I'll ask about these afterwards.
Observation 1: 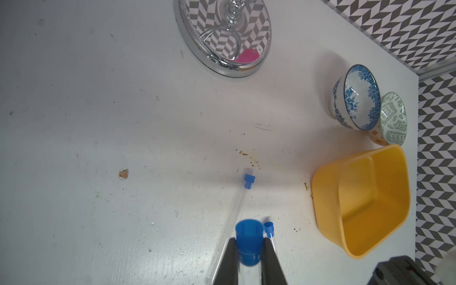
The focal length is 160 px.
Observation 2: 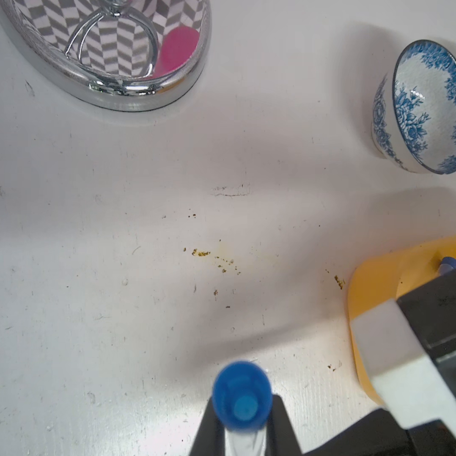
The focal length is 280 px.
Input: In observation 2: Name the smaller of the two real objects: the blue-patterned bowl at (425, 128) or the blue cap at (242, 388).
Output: The blue cap
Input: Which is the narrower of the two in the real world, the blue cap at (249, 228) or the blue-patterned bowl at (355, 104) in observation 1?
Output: The blue cap
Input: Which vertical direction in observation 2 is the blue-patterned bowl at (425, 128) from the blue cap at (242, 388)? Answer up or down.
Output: Up
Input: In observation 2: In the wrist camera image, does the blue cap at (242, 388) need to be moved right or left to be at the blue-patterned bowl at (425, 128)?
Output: Right
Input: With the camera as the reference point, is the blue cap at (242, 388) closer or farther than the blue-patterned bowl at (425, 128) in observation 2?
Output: Closer
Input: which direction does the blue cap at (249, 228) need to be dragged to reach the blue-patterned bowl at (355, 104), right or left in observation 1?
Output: Right
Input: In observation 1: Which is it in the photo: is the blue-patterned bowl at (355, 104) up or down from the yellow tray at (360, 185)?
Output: Up
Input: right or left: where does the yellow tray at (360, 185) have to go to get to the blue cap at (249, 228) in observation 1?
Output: Left
